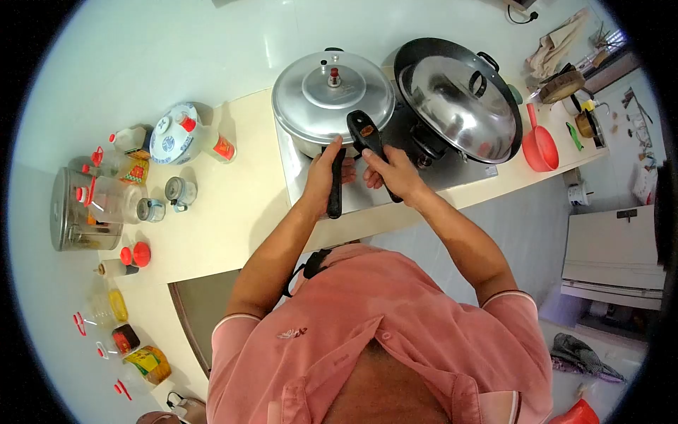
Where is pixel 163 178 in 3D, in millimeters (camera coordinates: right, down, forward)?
(-684, -141, 615)

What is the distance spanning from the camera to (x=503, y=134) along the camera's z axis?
0.441 meters

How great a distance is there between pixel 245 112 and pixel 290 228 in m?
0.530

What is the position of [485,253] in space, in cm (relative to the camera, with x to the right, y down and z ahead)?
(25.7, 6.8, 32.4)

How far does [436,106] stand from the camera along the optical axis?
457 mm

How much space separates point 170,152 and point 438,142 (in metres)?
0.759

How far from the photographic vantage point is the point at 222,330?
267 millimetres

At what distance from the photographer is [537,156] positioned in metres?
0.613

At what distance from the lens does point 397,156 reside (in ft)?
1.217

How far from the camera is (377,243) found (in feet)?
4.876

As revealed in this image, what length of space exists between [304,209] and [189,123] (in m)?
0.355

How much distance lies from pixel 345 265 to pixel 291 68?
1.479 ft

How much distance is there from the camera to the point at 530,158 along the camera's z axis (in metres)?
0.645

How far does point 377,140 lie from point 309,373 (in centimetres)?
38.5

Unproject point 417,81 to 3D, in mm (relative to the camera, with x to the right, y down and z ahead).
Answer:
(198, -352, 465)

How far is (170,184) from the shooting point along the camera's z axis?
52.5 cm

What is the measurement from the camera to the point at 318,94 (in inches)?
15.48
